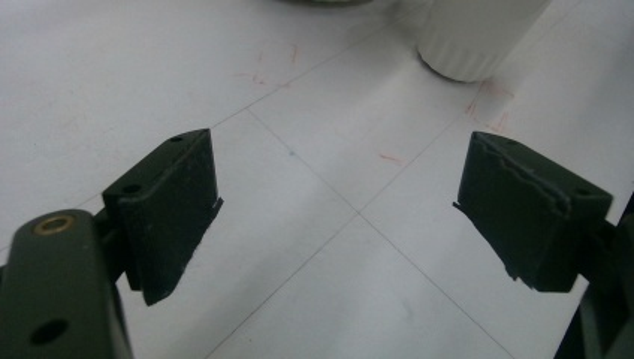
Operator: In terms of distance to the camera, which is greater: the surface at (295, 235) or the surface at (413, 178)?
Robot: the surface at (413, 178)
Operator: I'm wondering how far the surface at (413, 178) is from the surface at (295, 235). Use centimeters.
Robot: 7.6 cm
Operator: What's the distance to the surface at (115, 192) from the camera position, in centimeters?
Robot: 6.8 cm
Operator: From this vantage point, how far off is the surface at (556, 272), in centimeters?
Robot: 7.2 cm
